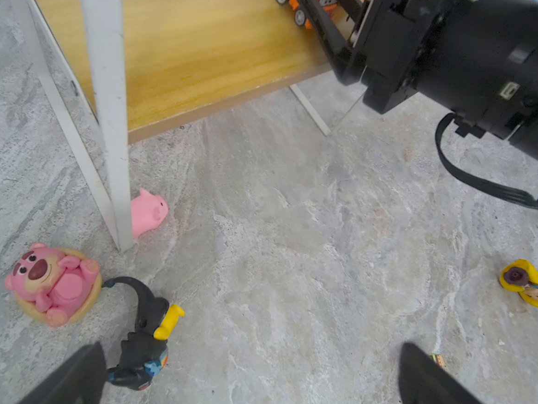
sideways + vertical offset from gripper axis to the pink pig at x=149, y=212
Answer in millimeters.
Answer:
left: 86mm / down: 59mm
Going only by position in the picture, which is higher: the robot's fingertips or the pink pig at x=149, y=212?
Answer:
the pink pig at x=149, y=212
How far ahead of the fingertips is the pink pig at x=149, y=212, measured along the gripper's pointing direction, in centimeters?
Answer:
~17.6cm
